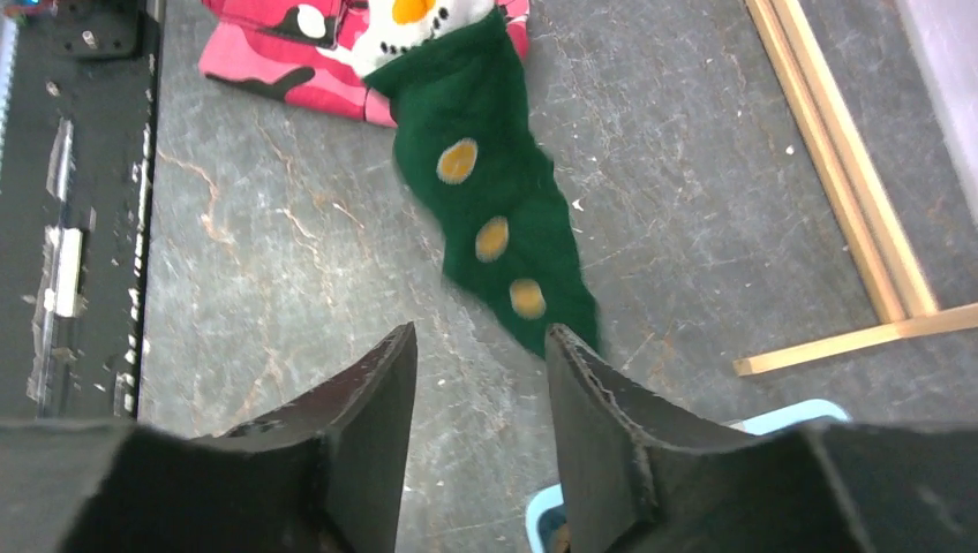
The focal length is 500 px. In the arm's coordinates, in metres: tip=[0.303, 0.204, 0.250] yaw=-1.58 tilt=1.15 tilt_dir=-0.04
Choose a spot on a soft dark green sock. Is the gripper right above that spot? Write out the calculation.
Soft dark green sock: at (450, 115)
Going straight down, the gripper lands at: (463, 382)
Offset right in the picture ≈ -0.011 m
Offset up in the picture ≈ 0.082 m
Picture right, in the arm's axes = (cos(yaw), sin(yaw)) = (cos(-1.58), sin(-1.58)) = (-0.009, -1.000)
Picture up, in the arm's axes = (-sin(yaw), cos(yaw)) = (1.000, -0.009)
Move = offset right · picture right + offset up · picture up = -0.011 · (-0.009, -1.000) + 0.082 · (1.000, -0.009) = (0.082, 0.010) m
Target = tip + move = (0.303, 0.204) + (0.082, 0.010) = (0.385, 0.214) m
Length of the move = √(0.082² + 0.010²) = 0.083 m
Lined up (within 0.02 m)? 0.083 ≥ 0.02, so no
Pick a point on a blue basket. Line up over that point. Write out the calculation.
Blue basket: at (544, 509)
Going straight down, the gripper lands at: (463, 382)
Offset right in the picture ≈ 0.046 m
Offset up in the picture ≈ -0.077 m
Picture right, in the arm's axes = (cos(yaw), sin(yaw)) = (cos(-1.58), sin(-1.58)) = (-0.009, -1.000)
Picture up, in the arm's axes = (-sin(yaw), cos(yaw)) = (1.000, -0.009)
Move = offset right · picture right + offset up · picture up = 0.046 · (-0.009, -1.000) + (-0.077) · (1.000, -0.009) = (-0.077, -0.045) m
Target = tip + move = (0.303, 0.204) + (-0.077, -0.045) = (0.226, 0.159) m
Length of the move = √((-0.077)² + (-0.045)²) = 0.089 m
Already lined up (within 0.02 m)? 0.089 ≥ 0.02, so no
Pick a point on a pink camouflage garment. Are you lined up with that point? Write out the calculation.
Pink camouflage garment: at (276, 51)
Going straight down, the gripper lands at: (463, 382)
Offset right in the picture ≈ -0.160 m
Offset up in the picture ≈ 0.270 m
Picture right, in the arm's axes = (cos(yaw), sin(yaw)) = (cos(-1.58), sin(-1.58)) = (-0.009, -1.000)
Picture up, in the arm's axes = (-sin(yaw), cos(yaw)) = (1.000, -0.009)
Move = offset right · picture right + offset up · picture up = -0.160 · (-0.009, -1.000) + 0.270 · (1.000, -0.009) = (0.271, 0.158) m
Target = tip + move = (0.303, 0.204) + (0.271, 0.158) = (0.574, 0.362) m
Length of the move = √(0.271² + 0.158²) = 0.314 m
Lined up (within 0.02 m)? 0.314 ≥ 0.02, so no
